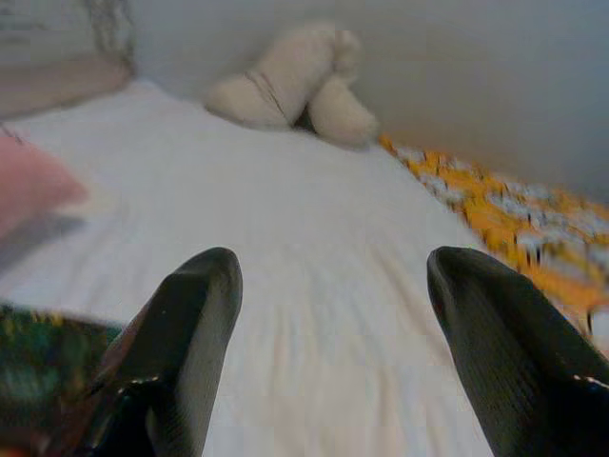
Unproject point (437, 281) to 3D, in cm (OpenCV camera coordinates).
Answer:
(3.4, 1.4, 9.9)

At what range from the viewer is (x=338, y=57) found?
1034 mm

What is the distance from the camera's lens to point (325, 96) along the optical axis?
1.048 metres

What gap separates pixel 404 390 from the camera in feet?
0.995

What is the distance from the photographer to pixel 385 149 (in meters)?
1.132

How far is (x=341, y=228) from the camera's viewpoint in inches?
22.05

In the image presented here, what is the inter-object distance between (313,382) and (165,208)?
0.953ft

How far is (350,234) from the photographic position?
549 mm

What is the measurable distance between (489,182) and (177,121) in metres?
0.842

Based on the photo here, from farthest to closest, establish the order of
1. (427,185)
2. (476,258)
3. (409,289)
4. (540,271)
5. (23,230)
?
(427,185) > (540,271) > (409,289) > (23,230) > (476,258)

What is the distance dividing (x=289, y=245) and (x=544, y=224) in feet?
2.192

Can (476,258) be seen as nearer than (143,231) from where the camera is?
Yes

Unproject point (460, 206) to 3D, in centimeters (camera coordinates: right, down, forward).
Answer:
(33.7, -4.3, 83.6)

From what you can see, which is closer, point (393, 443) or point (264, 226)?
point (393, 443)

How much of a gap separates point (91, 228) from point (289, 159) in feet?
1.611

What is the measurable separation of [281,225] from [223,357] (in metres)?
0.433

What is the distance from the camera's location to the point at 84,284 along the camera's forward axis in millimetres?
309

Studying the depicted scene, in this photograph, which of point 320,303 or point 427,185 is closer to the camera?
point 320,303

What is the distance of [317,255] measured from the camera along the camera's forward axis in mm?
469

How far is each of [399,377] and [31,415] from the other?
0.813 ft

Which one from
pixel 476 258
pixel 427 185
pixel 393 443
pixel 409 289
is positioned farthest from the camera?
pixel 427 185

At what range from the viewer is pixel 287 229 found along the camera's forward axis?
0.514 meters

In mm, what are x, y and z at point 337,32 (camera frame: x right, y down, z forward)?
(87, -506, 1011)
